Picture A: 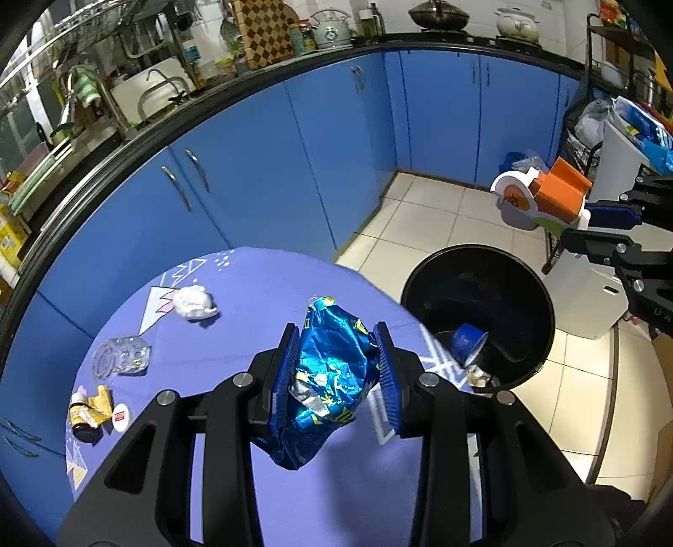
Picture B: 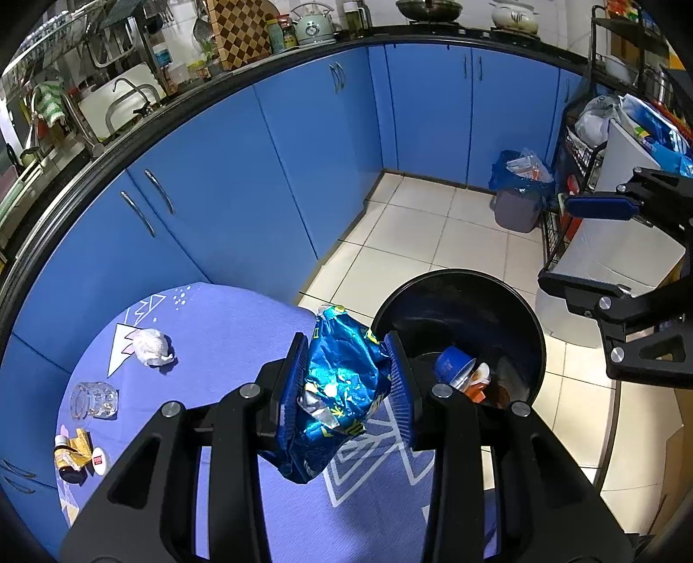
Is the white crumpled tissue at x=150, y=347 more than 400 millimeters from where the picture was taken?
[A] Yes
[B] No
[B] No
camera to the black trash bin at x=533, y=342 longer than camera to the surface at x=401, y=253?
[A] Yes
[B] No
[B] No
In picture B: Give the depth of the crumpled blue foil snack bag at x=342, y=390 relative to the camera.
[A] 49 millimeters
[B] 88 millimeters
[B] 88 millimeters
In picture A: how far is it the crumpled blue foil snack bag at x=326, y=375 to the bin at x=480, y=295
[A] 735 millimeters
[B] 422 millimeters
[B] 422 millimeters
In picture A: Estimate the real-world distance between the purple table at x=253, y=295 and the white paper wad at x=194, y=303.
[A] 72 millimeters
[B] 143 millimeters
[A] 72 millimeters
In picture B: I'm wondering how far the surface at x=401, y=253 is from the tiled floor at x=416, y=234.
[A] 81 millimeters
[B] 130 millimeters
[B] 130 millimeters
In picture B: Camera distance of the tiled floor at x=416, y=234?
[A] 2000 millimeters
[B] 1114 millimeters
[B] 1114 millimeters
